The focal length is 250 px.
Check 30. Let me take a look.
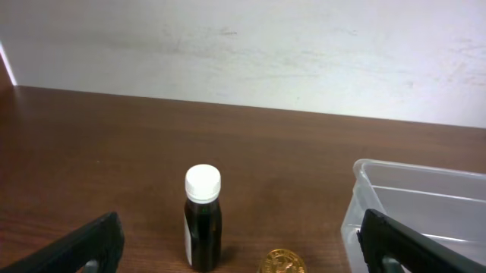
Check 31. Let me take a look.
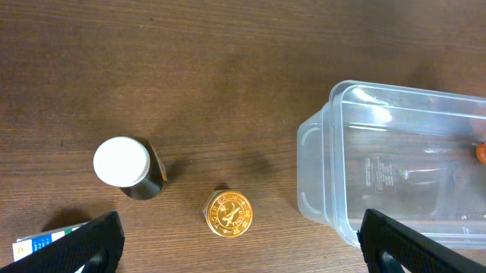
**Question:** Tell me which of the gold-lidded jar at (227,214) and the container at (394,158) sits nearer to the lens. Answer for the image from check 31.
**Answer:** The gold-lidded jar.

